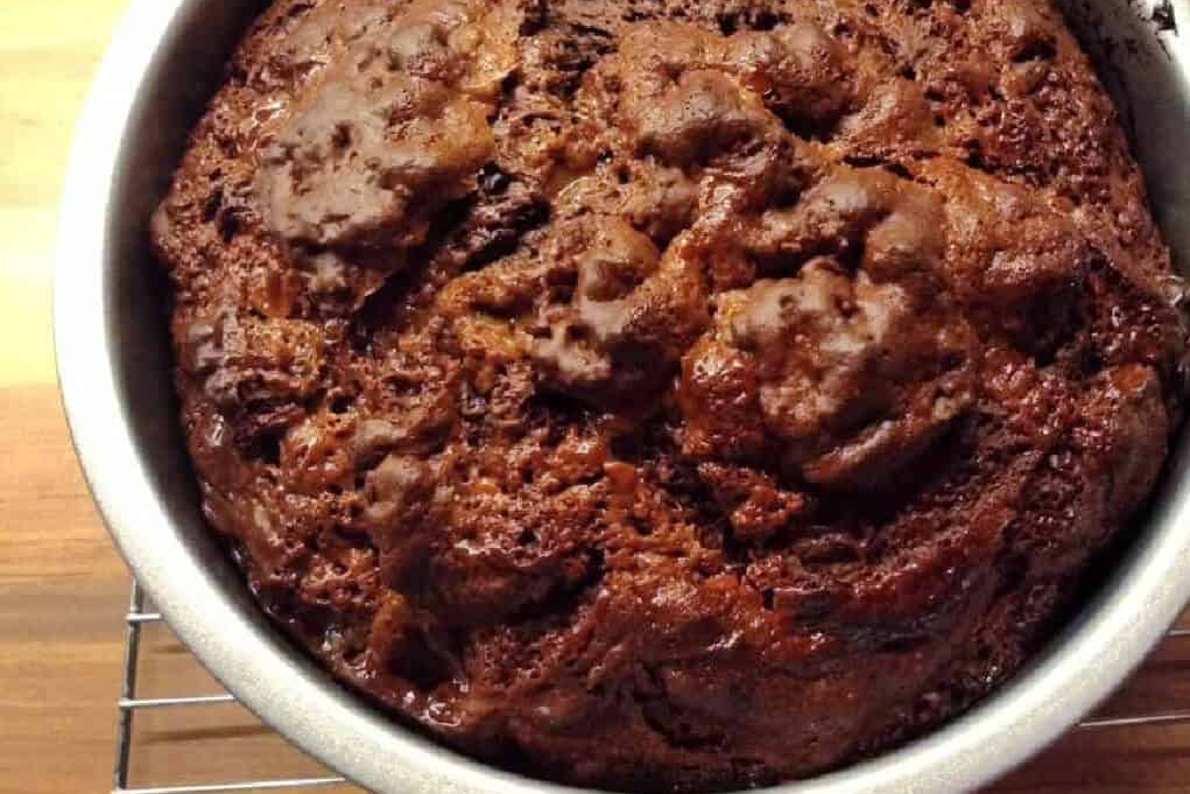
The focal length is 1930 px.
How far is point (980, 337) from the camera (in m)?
0.383
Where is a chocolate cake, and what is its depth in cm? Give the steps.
Pixel: (670, 306)
Edges: (174, 180), (1167, 437)
Size in the image = √((1167 - 174)² + (437 - 180)²) = 1026 px
Actual size ≈ 20.5 cm
Depth = focal length × actual size / size in the image = 1930 × 20.5 / 1026 = 38.6 cm
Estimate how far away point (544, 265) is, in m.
0.379
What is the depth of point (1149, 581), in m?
0.393
